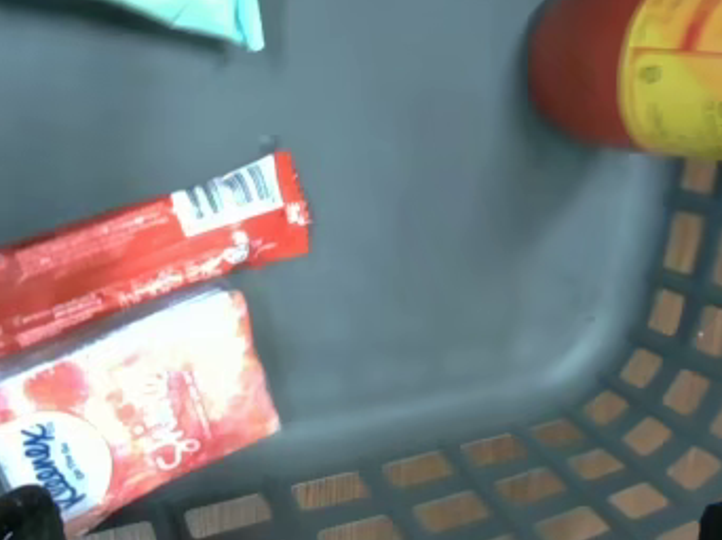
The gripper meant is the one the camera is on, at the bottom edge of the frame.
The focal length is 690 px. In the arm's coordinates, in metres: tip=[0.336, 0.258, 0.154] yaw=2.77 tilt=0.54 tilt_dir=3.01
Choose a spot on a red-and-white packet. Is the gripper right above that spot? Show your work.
Red-and-white packet: pixel (123, 406)
Spot straight below the gripper: (174, 276)
Offset right in the picture ≈ -0.020 m
Offset up in the picture ≈ -0.032 m
Picture right, in the arm's axes = (cos(yaw), sin(yaw)) = (cos(2.77), sin(2.77)) = (-0.932, 0.363)
Picture up, in the arm's axes = (-sin(yaw), cos(yaw)) = (-0.363, -0.932)
Move = offset right · picture right + offset up · picture up = -0.020 · (-0.932, 0.363) + (-0.032) · (-0.363, -0.932) = (0.030, 0.023) m
Target = tip + move = (0.336, 0.258) + (0.030, 0.023) = (0.366, 0.281) m
Distance to move = √(0.030² + 0.023²) = 0.038 m
Lined up (within 0.02 m)? 0.038 ≥ 0.02, so no
